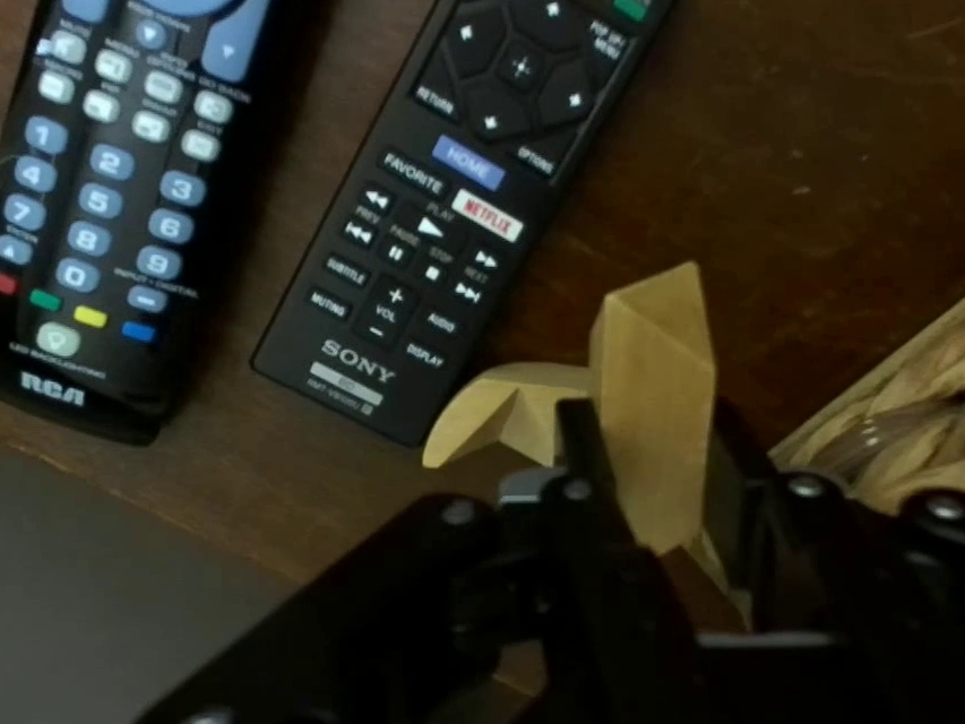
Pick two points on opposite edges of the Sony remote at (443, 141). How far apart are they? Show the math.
Physical size ≈ 4.3 cm
Opposite edges: (383, 107), (554, 205)
Apparent size = √((554 - 383)² + (205 - 107)²) = 197 px
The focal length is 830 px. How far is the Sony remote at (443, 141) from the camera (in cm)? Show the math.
Distance = focal length · physical size / apparent size = 830 · 4.3 / 197 = 18.1 cm
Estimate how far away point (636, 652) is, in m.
0.09
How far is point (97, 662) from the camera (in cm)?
23.4
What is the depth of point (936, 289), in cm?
21.5
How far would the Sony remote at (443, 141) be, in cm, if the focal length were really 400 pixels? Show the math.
Distance = focal length · physical size / apparent size = 400 · 4.3 / 197 = 8.7 cm
